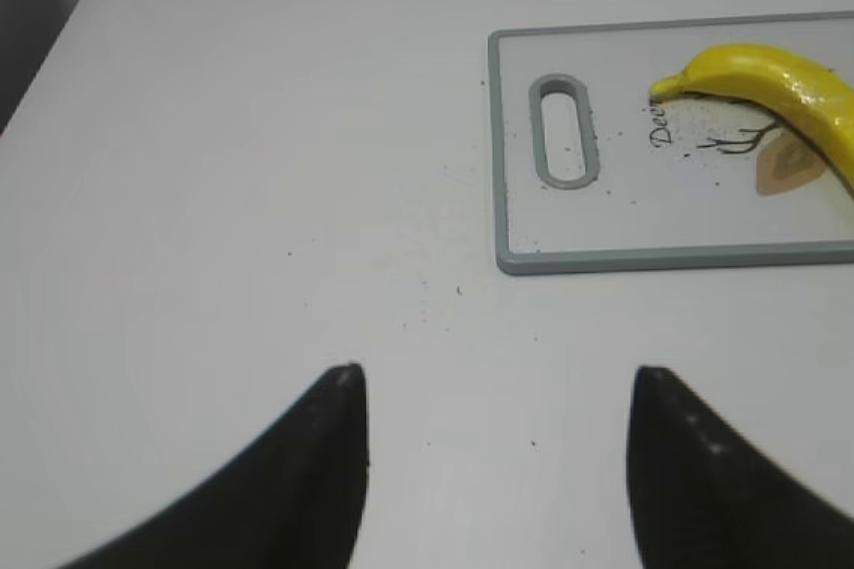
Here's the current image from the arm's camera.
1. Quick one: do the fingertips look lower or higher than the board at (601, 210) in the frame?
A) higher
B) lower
B)
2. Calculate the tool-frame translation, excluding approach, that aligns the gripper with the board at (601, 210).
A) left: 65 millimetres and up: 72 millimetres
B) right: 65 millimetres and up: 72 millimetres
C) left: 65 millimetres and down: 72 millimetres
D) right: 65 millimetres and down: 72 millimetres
D)
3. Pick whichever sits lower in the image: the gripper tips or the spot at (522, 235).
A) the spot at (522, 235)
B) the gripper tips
B)
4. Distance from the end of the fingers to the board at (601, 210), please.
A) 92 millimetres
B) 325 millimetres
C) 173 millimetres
B)
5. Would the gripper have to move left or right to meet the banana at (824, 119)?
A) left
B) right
B)
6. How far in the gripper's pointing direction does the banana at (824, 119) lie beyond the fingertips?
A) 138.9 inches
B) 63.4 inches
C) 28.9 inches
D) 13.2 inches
D)
